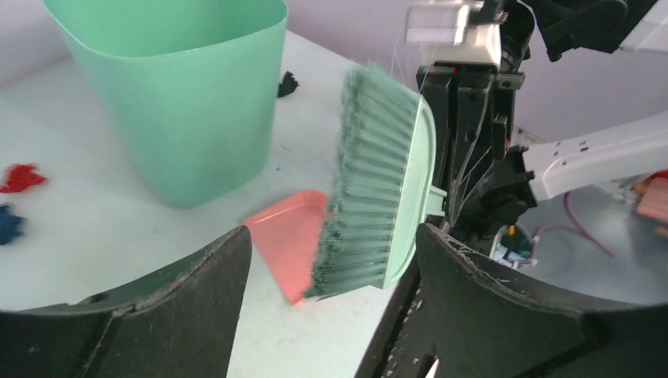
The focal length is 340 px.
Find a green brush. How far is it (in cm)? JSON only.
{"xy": [386, 197], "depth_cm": 19.3}
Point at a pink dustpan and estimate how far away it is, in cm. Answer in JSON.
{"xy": [286, 226], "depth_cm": 50.0}
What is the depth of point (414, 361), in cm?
42.3
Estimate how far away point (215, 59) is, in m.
0.309
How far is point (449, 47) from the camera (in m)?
0.240
